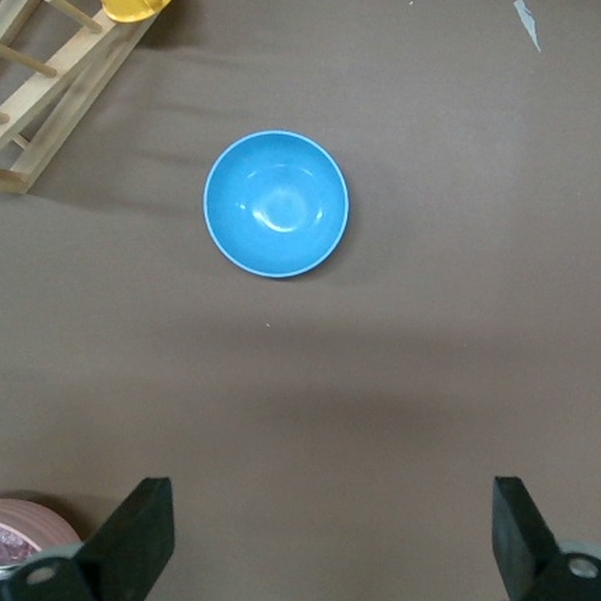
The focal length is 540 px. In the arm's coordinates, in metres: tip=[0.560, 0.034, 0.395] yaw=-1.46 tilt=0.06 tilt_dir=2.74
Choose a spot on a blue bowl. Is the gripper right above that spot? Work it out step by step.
Blue bowl: at (275, 199)
Spot straight below the gripper: (371, 288)
Gap right in the picture ≈ -0.093 m
Gap up in the picture ≈ 0.093 m
Picture right, in the arm's axes = (cos(yaw), sin(yaw)) = (cos(-1.46), sin(-1.46)) = (0.111, -0.994)
Picture up, in the arm's axes = (-sin(yaw), cos(yaw)) = (0.994, 0.111)
Move = gap right · picture right + gap up · picture up = -0.093 · (0.111, -0.994) + 0.093 · (0.994, 0.111) = (0.082, 0.103) m
Goal = tip + move = (0.560, 0.034) + (0.082, 0.103) = (0.642, 0.137) m
Length of the move = √(0.082² + 0.103²) = 0.132 m
Lined up (within 0.02 m)? 0.132 ≥ 0.02, so no
